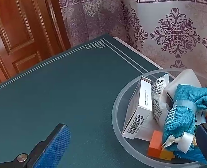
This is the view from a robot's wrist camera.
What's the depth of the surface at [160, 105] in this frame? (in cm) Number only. 23.3
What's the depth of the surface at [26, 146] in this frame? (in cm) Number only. 29.1
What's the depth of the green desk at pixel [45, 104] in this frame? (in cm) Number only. 38.2
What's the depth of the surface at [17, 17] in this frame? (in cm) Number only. 73.9
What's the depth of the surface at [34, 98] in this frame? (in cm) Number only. 41.0
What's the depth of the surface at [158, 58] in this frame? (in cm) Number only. 42.5
